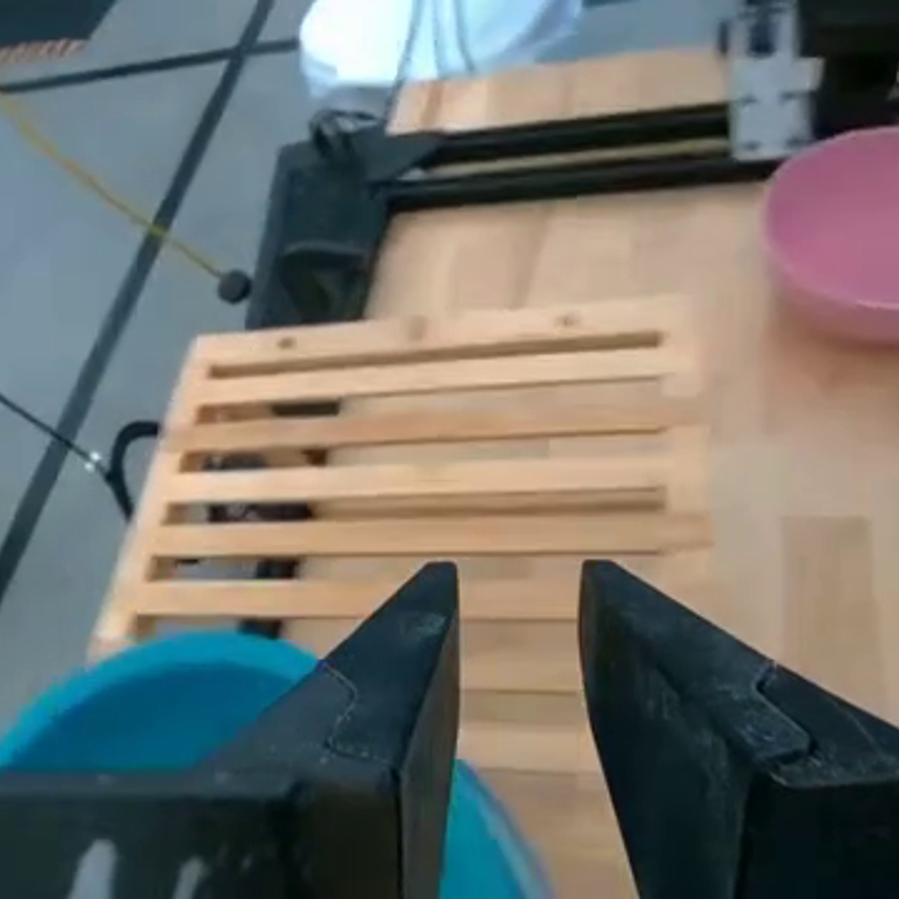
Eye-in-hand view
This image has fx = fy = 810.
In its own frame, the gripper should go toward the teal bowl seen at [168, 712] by 0.090 m left and 0.083 m down.
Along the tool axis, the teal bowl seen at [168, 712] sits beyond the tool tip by 0.083 m.
